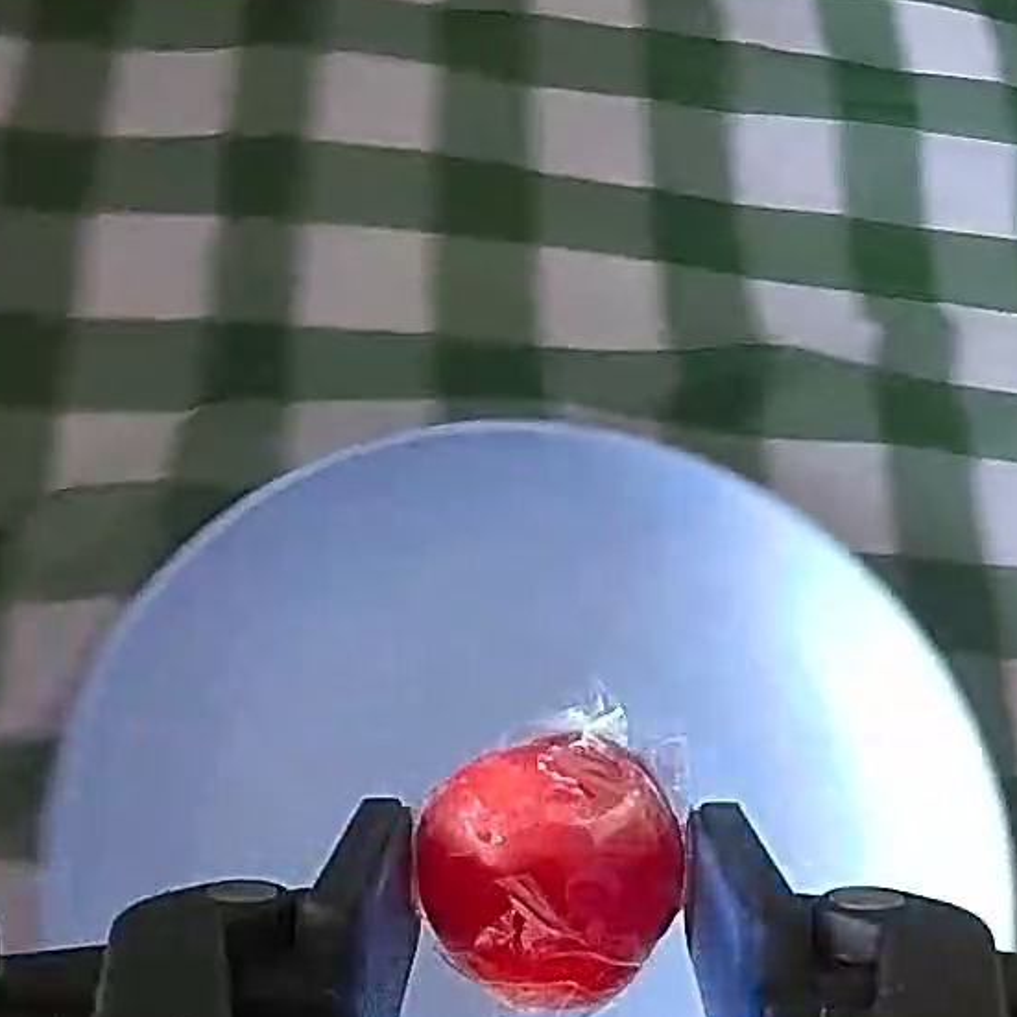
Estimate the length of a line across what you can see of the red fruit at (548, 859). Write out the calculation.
Real span ≈ 2.8 cm
Edges: (548, 737), (548, 1008)
Span in the image = 1008 - 737 = 271 px
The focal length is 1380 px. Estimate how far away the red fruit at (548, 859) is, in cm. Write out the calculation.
Depth = focal length · real span / span in the image = 1380 · 2.8 / 271 = 14.3 cm
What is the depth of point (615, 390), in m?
0.340
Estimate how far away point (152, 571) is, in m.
0.280
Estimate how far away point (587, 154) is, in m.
0.375
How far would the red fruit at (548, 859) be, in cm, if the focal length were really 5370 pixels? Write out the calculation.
Depth = focal length · real span / span in the image = 5370 · 2.8 / 271 = 55.5 cm
